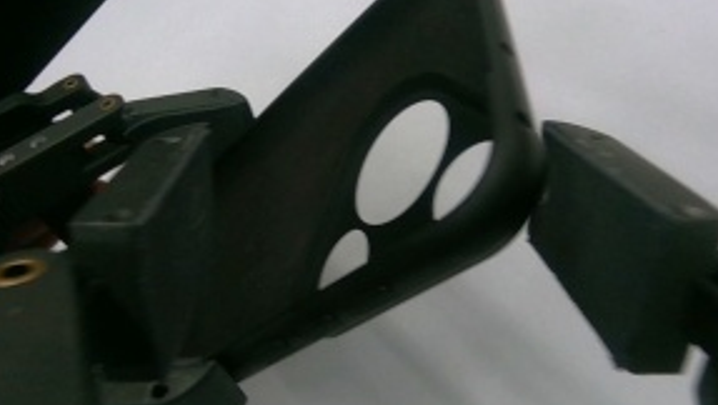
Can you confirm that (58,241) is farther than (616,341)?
Yes

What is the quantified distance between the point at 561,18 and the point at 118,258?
219mm

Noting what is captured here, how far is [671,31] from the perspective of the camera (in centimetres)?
20.9

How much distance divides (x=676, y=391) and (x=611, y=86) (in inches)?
4.33

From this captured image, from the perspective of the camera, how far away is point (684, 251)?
0.068 meters

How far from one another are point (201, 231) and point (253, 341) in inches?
1.16

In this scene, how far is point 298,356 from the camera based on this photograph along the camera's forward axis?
8.73 inches

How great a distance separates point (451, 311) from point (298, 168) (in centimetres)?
9.1

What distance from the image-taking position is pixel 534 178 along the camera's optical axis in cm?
8.0

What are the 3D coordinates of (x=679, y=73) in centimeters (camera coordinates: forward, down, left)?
(20.1, -4.7, -11.7)

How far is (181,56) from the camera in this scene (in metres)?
0.349

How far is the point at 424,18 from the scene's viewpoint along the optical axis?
12.1cm

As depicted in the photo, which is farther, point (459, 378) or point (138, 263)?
point (459, 378)

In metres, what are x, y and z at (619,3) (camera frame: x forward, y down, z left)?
(0.224, -0.082, -0.107)

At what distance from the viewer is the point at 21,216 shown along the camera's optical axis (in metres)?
0.155

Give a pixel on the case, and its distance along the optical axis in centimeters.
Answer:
(306, 193), 13.5 centimeters

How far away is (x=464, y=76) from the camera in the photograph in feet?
0.333

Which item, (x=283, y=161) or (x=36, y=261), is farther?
(x=283, y=161)
